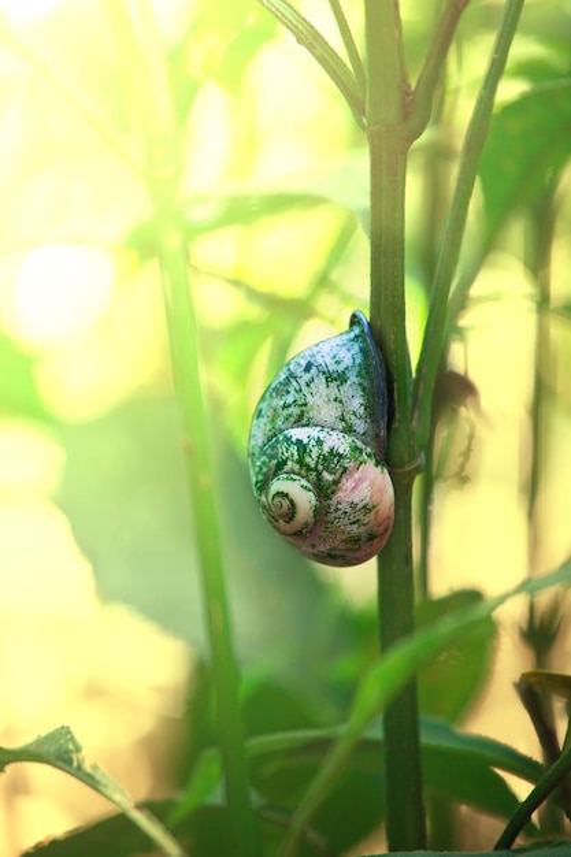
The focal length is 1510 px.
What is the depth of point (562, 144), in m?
0.281
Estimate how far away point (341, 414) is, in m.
0.248
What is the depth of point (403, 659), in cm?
19.3
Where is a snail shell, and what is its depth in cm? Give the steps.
Location: (326, 449)
Edges: (323, 561), (353, 312)
Size in the image = √((353 - 323)² + (561 - 312)²) = 251 px
True size ≈ 4.2 cm
Depth = focal length × true size / size in the image = 1510 × 4.2 / 251 = 25.3 cm
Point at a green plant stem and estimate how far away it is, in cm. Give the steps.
Location: (405, 702)
Edges: (397, 475), (405, 848)
Size in the image = √((405 - 397)² + (848 - 475)²) = 373 px
True size ≈ 5.8 cm
Depth = focal length × true size / size in the image = 1510 × 5.8 / 373 = 23.5 cm
